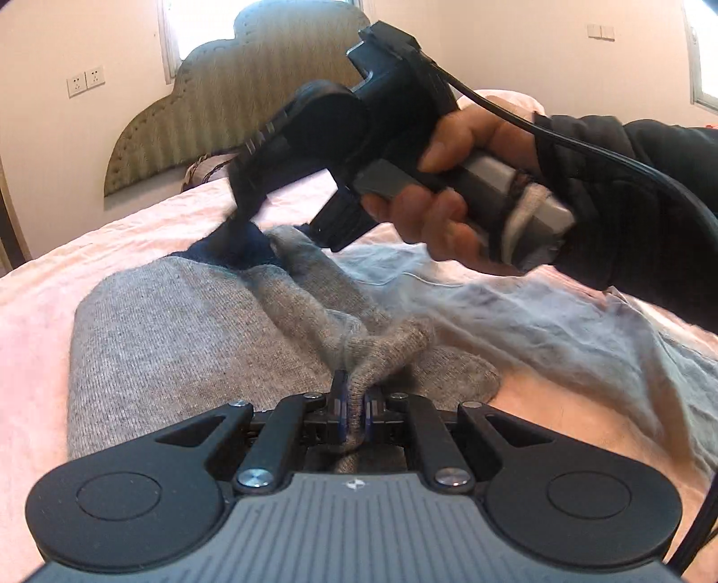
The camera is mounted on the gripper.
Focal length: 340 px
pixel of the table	Not in the image
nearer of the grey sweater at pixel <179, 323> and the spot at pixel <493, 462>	The spot at pixel <493, 462>
